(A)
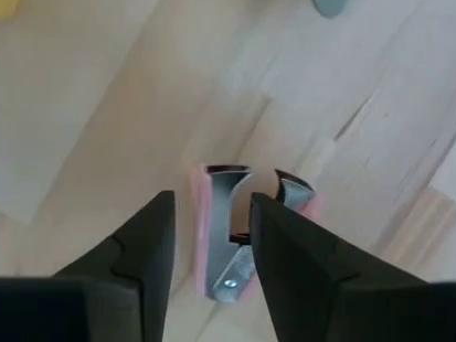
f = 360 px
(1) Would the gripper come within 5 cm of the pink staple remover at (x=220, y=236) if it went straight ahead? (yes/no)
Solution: Yes.
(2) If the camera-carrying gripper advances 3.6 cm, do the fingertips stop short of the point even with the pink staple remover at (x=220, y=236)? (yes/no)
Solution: No.
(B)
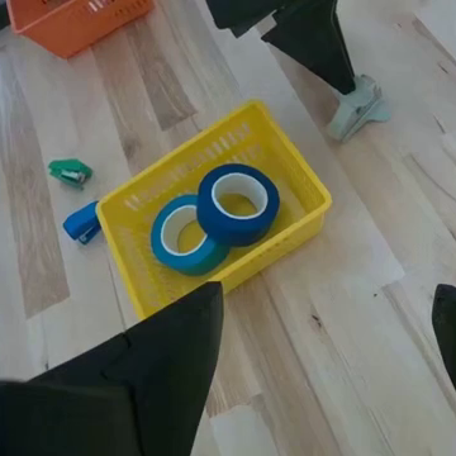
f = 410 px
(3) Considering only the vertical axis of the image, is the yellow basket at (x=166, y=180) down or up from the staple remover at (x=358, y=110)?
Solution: Down.
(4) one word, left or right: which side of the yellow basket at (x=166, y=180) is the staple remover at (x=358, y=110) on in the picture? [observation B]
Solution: Right.
